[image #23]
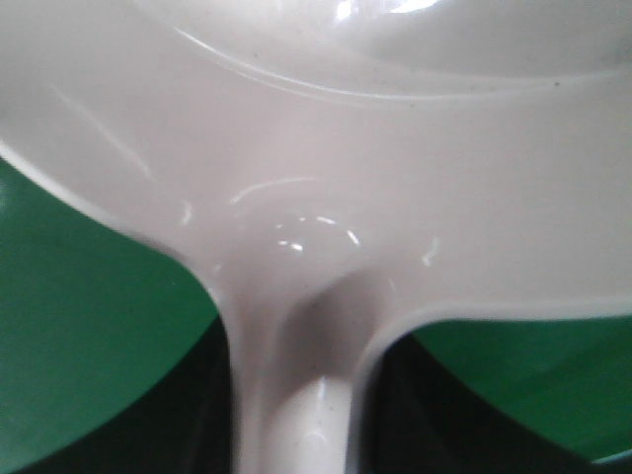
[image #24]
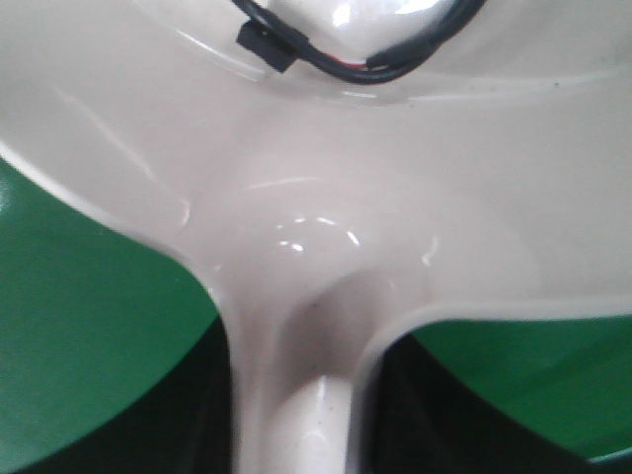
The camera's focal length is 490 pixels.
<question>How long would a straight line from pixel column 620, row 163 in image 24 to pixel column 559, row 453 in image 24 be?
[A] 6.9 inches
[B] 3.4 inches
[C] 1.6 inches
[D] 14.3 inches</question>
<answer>B</answer>
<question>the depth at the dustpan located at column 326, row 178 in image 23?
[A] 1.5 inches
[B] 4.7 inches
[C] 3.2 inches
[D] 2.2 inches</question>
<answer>B</answer>
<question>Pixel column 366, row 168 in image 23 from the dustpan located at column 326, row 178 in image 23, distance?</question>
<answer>0.4 inches</answer>
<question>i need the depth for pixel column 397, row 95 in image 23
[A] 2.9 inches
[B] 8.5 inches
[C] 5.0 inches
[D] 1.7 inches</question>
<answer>C</answer>
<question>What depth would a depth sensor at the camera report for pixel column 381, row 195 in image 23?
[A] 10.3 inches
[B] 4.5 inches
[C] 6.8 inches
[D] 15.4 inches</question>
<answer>B</answer>
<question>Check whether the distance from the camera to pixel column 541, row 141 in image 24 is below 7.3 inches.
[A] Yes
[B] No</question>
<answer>A</answer>
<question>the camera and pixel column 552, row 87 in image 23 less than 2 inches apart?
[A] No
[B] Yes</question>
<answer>A</answer>
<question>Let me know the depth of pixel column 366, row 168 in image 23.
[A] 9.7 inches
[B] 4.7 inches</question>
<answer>B</answer>
